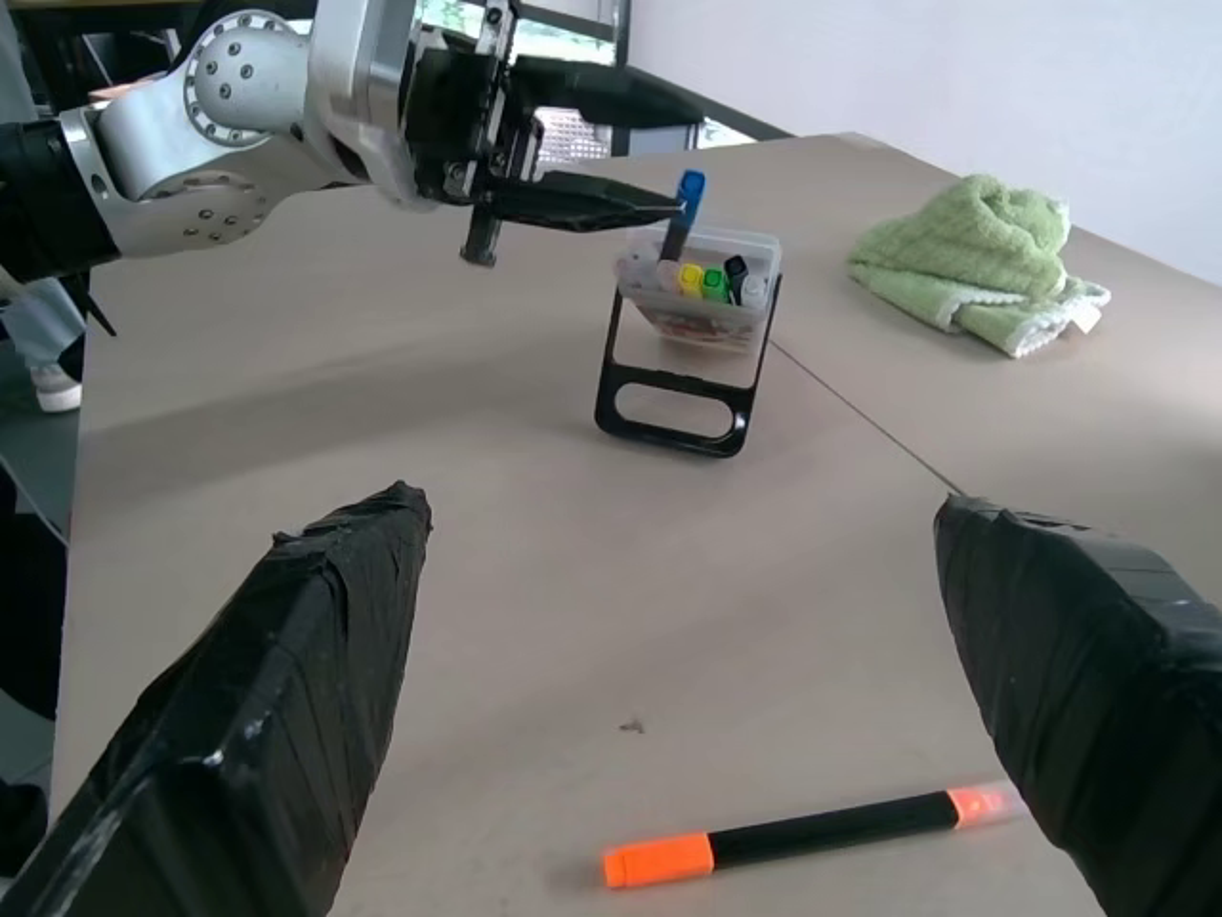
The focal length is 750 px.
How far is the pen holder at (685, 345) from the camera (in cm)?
34.6
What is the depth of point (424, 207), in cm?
31.6
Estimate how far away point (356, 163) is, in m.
0.304
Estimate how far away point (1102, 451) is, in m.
0.383
